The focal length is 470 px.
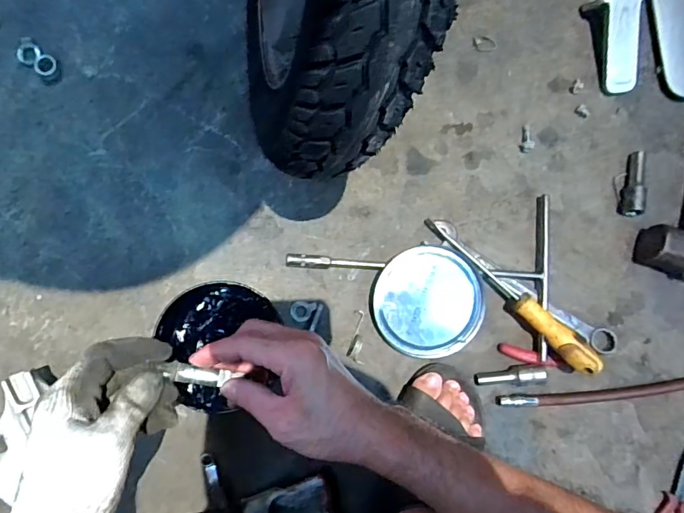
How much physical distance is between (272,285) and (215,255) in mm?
75

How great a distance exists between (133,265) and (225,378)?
242mm

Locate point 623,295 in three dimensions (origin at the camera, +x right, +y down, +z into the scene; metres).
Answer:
(0.351, 0.050, 0.615)

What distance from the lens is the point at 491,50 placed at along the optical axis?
24.26 inches

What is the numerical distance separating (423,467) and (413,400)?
8.41 inches

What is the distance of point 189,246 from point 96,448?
289 millimetres

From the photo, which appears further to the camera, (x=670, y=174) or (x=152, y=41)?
(x=670, y=174)

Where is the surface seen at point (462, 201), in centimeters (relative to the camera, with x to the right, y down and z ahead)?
(14.6, -6.6, 59.3)

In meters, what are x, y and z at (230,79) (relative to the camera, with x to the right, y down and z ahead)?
(-0.132, -0.207, 0.560)

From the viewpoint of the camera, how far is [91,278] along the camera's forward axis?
1.677 ft

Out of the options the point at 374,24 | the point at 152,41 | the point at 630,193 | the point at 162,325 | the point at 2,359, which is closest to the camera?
the point at 374,24

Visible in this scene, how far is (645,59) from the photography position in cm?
63.6

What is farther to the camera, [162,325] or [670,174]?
[670,174]

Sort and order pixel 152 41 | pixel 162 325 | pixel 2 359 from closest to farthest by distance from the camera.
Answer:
pixel 162 325 < pixel 2 359 < pixel 152 41

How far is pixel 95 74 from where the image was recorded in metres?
0.542

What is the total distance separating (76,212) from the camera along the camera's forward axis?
1.705 feet

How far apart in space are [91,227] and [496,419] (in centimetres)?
52.1

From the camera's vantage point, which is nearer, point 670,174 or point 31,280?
point 31,280

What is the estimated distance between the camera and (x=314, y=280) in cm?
55.2

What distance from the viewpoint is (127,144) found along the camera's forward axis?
1.758ft

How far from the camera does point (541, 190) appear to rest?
1.982 ft

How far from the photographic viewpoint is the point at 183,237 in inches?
21.03

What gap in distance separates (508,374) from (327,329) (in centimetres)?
22.0
